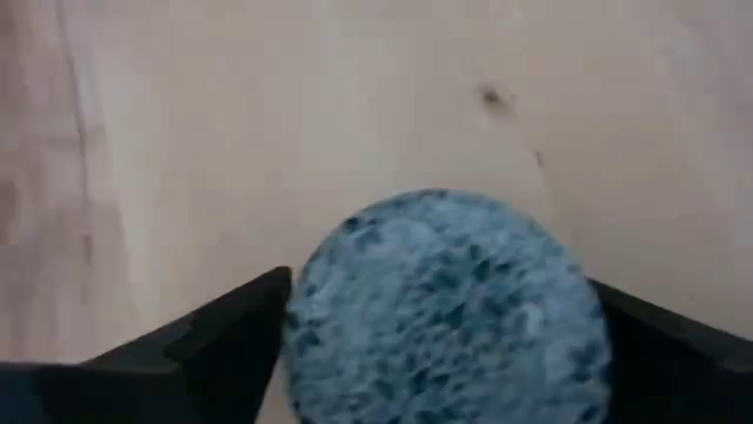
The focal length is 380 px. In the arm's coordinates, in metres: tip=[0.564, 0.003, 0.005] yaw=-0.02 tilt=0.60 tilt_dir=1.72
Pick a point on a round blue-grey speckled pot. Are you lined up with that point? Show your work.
Round blue-grey speckled pot: pixel (447, 307)
Going straight down, the gripper lands at: (415, 279)
Gap right in the picture ≈ 0.007 m
Gap up in the picture ≈ -0.007 m
Picture right, in the arm's axes = (cos(yaw), sin(yaw)) = (cos(-0.02), sin(-0.02)) = (1.000, -0.020)
Picture up, in the arm's axes = (-sin(yaw), cos(yaw)) = (0.020, 1.000)
Move = gap right · picture right + gap up · picture up = 0.007 · (1.000, -0.020) + (-0.007) · (0.020, 1.000) = (0.007, -0.007) m
Goal = tip + move = (0.564, 0.003) + (0.007, -0.007) = (0.571, -0.004) m
Length of the move = √(0.007² + (-0.007)²) = 0.010 m
Lined up (within 0.02 m)? 0.010 < 0.02, so yes
